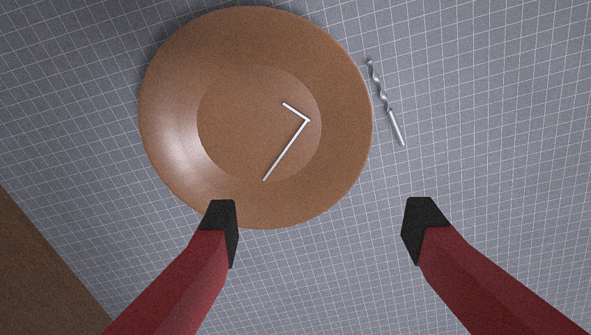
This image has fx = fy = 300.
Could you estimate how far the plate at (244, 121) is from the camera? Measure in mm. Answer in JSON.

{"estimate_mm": 280}

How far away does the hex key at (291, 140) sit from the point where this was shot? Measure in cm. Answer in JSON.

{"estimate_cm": 28.6}

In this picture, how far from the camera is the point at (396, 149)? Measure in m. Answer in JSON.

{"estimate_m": 0.300}

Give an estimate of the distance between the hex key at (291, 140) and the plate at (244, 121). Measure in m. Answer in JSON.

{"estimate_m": 0.047}

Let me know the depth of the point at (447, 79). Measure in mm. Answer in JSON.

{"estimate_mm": 270}

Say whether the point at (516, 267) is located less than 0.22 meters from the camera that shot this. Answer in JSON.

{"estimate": false}

